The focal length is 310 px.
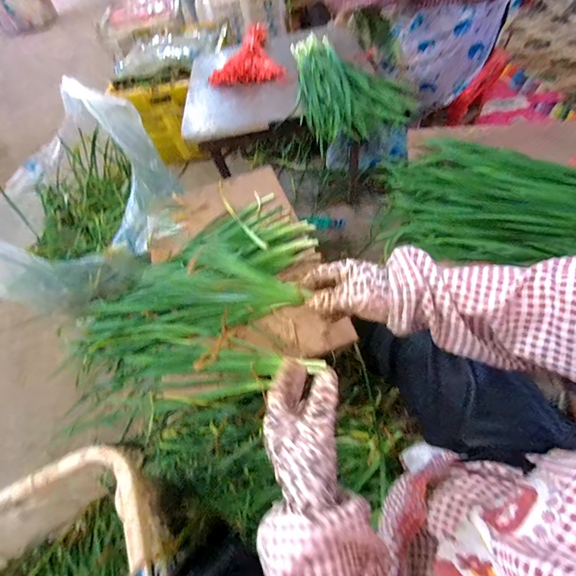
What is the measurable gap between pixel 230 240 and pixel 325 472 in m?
0.488

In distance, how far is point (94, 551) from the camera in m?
0.566

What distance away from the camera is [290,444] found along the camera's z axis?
27.5cm

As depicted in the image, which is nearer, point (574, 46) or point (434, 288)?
point (434, 288)

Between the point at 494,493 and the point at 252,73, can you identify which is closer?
the point at 494,493

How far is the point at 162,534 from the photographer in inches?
20.44

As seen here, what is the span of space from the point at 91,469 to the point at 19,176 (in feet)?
2.725

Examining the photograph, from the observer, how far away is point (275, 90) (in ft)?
3.071

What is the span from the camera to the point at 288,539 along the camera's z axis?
9.09 inches

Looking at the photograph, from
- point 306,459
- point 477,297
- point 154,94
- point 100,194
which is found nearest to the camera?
point 306,459

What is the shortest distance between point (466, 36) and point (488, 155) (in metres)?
0.569

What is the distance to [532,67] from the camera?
1622 mm

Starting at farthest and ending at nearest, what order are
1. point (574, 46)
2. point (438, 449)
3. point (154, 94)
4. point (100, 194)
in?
point (574, 46) → point (154, 94) → point (100, 194) → point (438, 449)

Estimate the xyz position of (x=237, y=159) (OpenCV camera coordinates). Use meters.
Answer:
(-0.224, -0.569, 1.370)

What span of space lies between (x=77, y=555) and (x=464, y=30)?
155.7 centimetres

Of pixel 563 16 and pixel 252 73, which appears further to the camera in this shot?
pixel 563 16

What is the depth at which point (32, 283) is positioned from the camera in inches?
25.82

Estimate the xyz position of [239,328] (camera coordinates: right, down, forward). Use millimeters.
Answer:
(-87, 74, 561)

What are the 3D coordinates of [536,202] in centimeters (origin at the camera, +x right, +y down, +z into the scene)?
(41.1, -14.0, 51.0)

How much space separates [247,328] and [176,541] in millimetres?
381

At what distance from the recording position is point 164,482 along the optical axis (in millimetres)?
663

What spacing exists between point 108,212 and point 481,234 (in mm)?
965

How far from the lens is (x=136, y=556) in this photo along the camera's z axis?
1.362 ft
